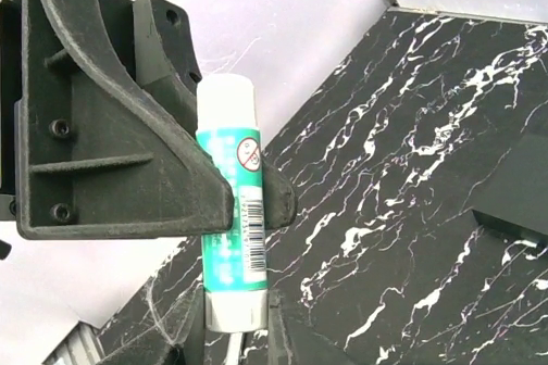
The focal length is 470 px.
Prompt: i need the depth for the small white round cap near (227,88)
(in mm)
Response: 138 millimetres

Prompt: Let's figure out how wide the small white round cap near (227,88) is. (in mm)
Response: 17 millimetres

Prompt: Measure the straight-line distance from the glue stick near (227,123) to the small white round cap near (227,88). (in mm)
Response: 11 millimetres

